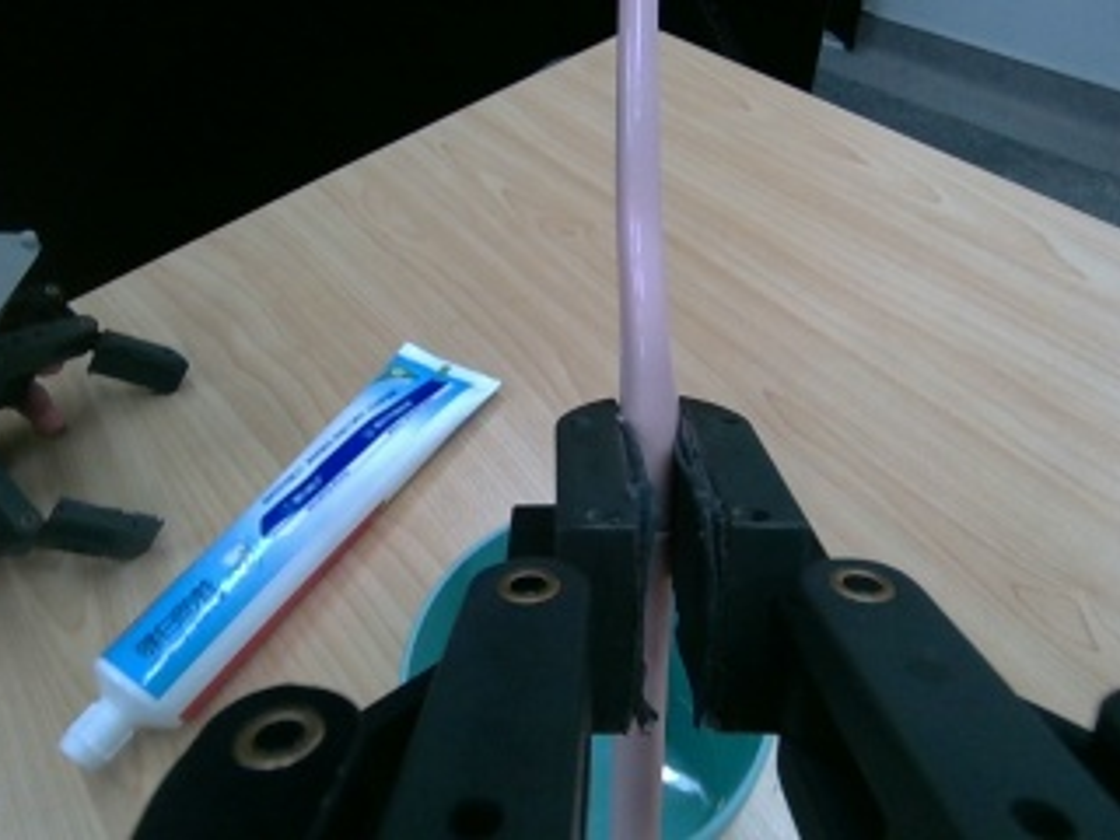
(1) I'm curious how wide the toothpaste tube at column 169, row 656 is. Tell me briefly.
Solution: I'd estimate 0.037 m.
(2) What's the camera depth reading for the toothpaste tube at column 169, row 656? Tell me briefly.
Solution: The camera is 0.262 m from the toothpaste tube at column 169, row 656.
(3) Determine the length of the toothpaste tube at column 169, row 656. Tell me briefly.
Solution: Roughly 0.206 m.
